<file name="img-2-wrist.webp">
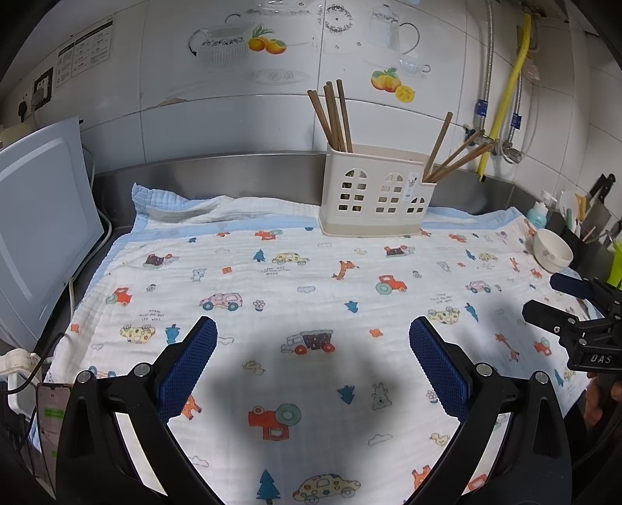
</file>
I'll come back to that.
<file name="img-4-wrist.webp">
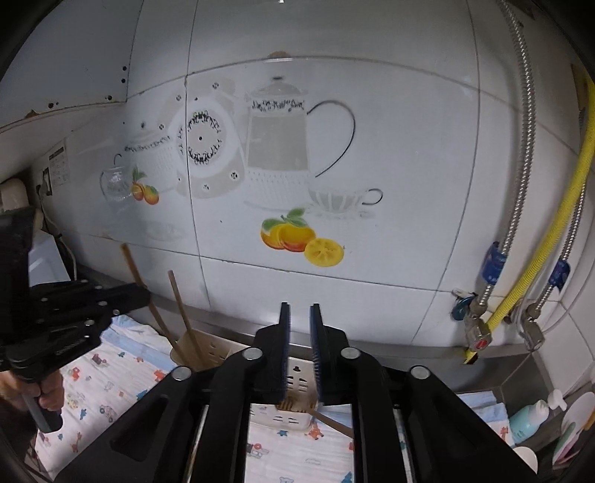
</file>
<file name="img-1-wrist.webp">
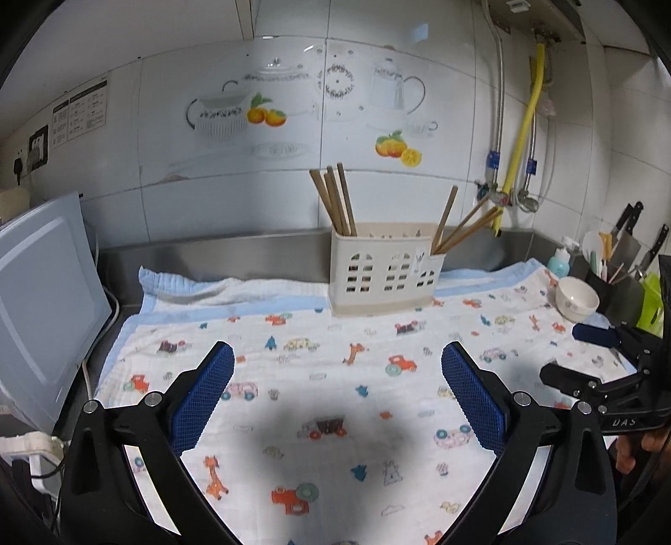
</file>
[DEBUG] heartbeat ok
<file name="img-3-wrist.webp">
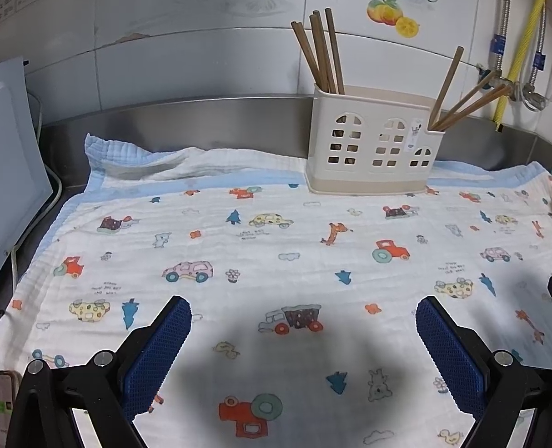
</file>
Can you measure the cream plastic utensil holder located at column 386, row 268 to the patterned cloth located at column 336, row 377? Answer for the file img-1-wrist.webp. 7.0 in
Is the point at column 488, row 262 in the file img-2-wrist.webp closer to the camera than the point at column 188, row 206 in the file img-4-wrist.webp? No
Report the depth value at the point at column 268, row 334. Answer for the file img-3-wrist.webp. 8.5 in
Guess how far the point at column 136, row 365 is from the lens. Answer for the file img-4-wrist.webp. 13.5 in
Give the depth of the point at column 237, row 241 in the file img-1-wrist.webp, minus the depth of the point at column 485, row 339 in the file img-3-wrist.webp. 8.8 in
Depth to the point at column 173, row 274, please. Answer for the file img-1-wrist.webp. 14.9 in
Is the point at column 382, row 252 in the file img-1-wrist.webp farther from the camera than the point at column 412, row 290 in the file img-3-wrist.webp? Yes
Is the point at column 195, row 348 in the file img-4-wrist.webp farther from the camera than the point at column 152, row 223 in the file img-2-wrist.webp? No
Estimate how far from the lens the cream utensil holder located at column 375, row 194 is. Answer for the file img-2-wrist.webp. 14.0 in
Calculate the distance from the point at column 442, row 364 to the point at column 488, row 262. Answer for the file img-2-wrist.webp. 16.3 in
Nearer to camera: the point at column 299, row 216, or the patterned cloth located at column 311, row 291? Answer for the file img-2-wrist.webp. The patterned cloth located at column 311, row 291
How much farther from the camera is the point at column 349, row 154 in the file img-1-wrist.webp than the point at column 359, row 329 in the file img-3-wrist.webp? 8.1 in
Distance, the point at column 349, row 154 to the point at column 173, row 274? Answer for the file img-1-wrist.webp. 14.6 in
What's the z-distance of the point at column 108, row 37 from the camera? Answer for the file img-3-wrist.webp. 11.9 in
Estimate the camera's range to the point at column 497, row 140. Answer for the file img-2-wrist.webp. 17.5 in
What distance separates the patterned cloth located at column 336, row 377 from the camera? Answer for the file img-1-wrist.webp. 12.2 in
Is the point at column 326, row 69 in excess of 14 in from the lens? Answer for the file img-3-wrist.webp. No
